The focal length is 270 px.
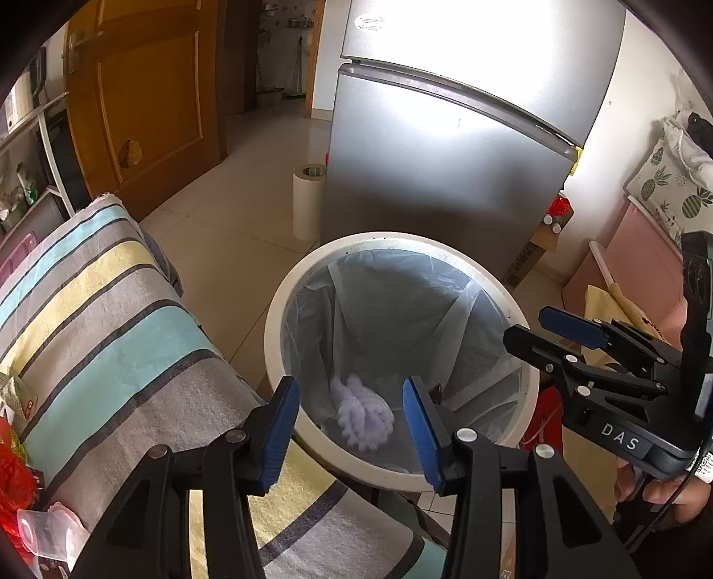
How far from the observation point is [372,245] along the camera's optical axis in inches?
10.68

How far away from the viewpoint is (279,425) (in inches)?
3.38

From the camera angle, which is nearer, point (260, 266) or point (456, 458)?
point (456, 458)

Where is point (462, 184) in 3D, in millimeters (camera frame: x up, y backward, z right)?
(243, -456, 208)

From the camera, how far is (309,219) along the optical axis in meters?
0.85

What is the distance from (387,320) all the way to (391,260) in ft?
0.27

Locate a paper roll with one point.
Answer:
(308, 199)

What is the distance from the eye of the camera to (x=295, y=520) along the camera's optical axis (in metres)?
0.09

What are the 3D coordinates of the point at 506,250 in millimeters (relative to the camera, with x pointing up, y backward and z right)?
(133, -521, 334)

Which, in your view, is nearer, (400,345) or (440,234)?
(400,345)

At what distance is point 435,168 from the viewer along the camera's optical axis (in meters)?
0.45

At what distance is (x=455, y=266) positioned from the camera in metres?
0.28

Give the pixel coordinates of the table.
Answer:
(101, 320)

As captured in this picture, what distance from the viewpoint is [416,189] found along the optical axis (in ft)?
1.65

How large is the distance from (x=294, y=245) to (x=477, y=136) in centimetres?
69.8

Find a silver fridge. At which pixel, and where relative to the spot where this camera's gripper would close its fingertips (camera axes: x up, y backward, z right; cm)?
[446,178], offset (29.0, -32.9, 17.8)

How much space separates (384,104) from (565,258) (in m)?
1.06

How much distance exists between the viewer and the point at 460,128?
37.5 cm

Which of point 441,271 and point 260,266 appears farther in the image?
point 260,266

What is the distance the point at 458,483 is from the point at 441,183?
526mm

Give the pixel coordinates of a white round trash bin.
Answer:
(276, 312)
